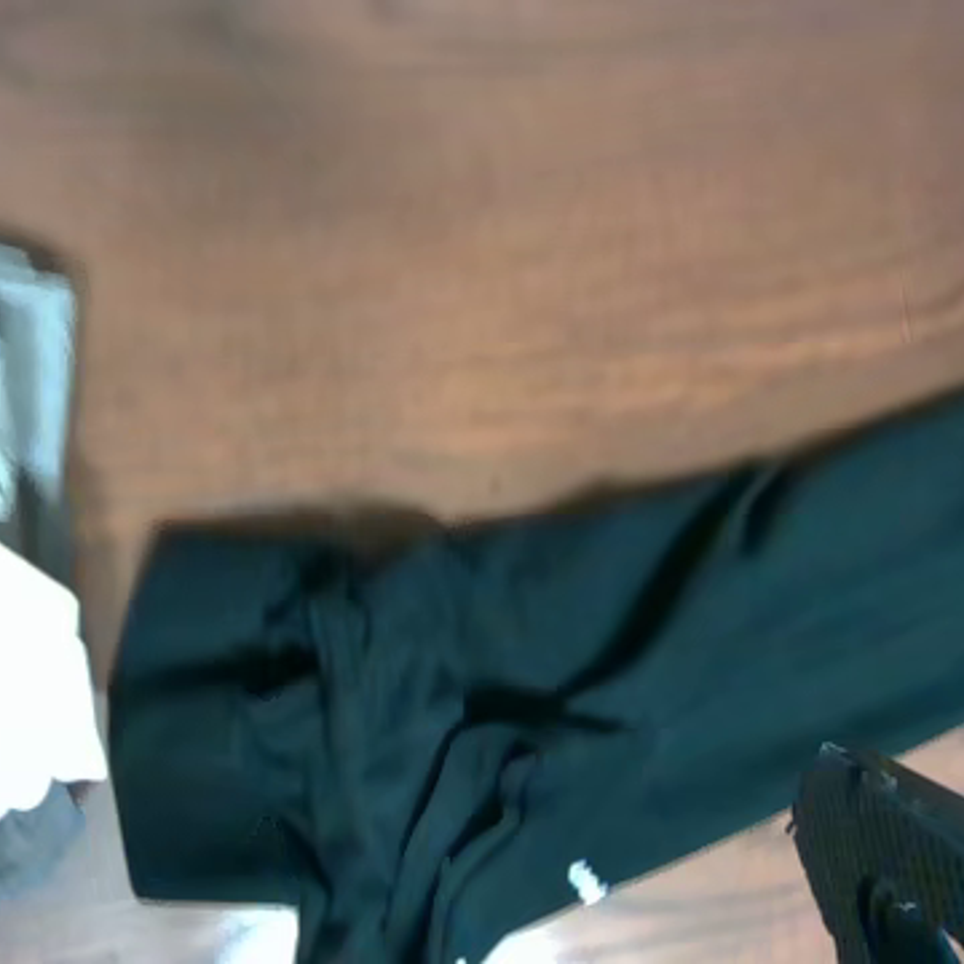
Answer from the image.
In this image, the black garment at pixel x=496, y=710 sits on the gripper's right.
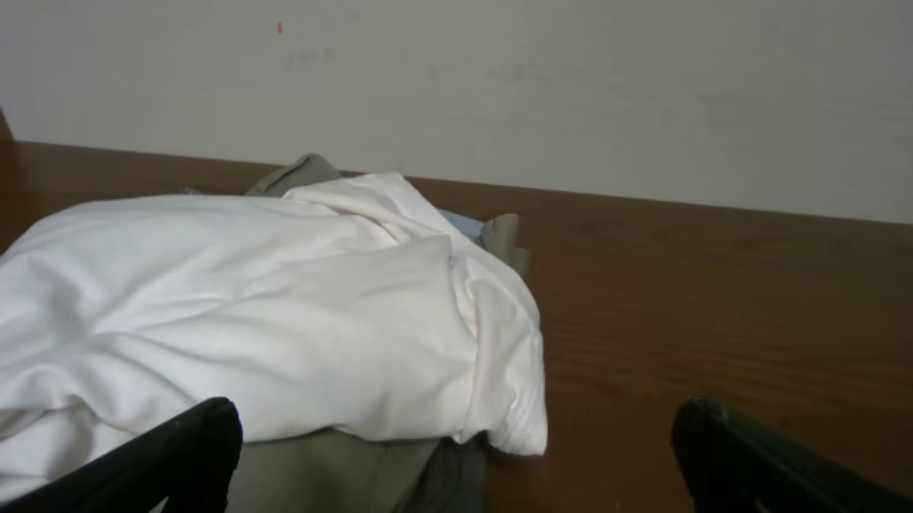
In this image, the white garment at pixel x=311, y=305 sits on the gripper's left.
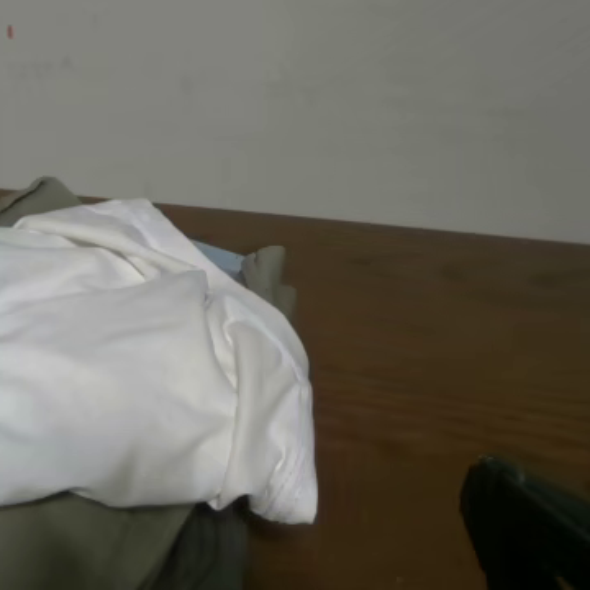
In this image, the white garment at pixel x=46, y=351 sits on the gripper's left.
